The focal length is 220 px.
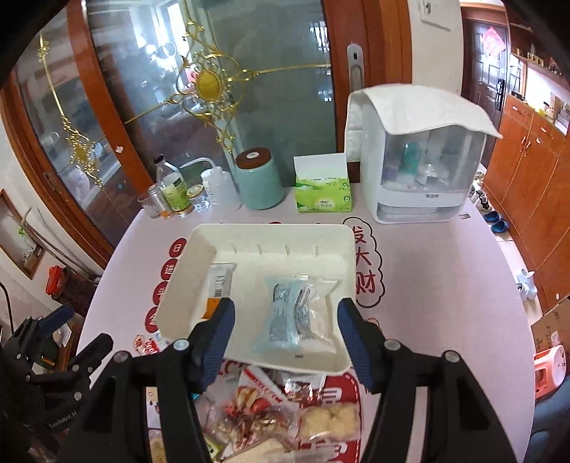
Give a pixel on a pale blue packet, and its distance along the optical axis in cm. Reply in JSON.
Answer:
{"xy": [298, 317], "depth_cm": 32.3}

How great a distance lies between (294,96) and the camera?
428 mm

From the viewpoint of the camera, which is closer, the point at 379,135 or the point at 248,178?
the point at 379,135

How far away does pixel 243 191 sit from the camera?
523mm

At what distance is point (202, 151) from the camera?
1.786ft

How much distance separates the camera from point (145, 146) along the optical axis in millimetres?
513

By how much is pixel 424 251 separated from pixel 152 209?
75.8 centimetres

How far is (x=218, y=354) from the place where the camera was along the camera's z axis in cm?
8.3

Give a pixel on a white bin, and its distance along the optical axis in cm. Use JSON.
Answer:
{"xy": [274, 230], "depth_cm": 39.9}

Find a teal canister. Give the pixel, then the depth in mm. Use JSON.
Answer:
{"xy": [258, 182], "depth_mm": 486}

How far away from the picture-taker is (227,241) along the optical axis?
0.45 metres

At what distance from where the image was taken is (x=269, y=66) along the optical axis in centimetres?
36.6

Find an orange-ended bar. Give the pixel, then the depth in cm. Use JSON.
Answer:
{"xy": [218, 285], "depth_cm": 41.0}

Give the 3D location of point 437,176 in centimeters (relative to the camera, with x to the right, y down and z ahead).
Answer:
(29.9, -13.6, 33.8)

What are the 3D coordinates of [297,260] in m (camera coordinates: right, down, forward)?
(0.024, 0.030, 0.434)

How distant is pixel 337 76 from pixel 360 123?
0.13m

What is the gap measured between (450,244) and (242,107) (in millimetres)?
589

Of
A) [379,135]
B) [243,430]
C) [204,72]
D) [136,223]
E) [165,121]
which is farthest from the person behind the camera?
[136,223]

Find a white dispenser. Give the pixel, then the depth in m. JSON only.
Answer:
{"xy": [417, 157], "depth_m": 0.331}

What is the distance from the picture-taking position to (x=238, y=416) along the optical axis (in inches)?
9.15

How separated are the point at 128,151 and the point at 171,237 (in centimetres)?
32.2

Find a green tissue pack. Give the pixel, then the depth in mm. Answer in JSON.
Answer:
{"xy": [322, 194], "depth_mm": 472}

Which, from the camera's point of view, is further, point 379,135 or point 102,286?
point 102,286
